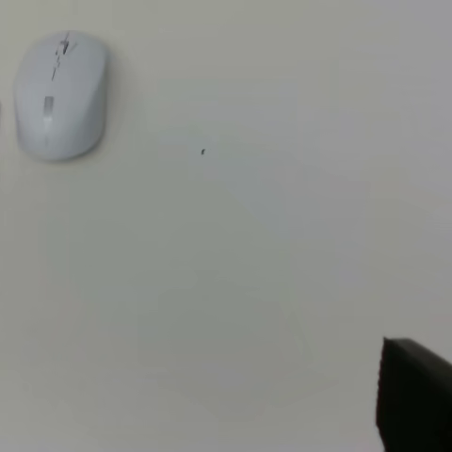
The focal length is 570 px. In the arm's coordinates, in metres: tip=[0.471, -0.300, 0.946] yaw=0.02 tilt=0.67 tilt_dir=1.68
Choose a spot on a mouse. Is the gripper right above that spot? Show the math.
Mouse: at (60, 79)
Going straight down, the gripper lands at: (192, 385)
Error right in the image ≈ -0.081 m
Error up in the image ≈ 0.194 m
Image right, in the arm's axes = (cos(yaw), sin(yaw)) = (cos(0.02), sin(0.02)) = (1.000, 0.020)
Image up, in the arm's axes = (-sin(yaw), cos(yaw)) = (-0.020, 1.000)
Move = error right × image right + error up × image up = -0.081 × (1.000, 0.020) + 0.194 × (-0.020, 1.000) = (-0.085, 0.192) m
New position = tip + move = (0.471, -0.300) + (-0.085, 0.192) = (0.386, -0.108) m
Length of the move = √((-0.085)² + 0.192²) = 0.210 m
Lined up (within 0.02 m)? 0.210 ≥ 0.02, so no
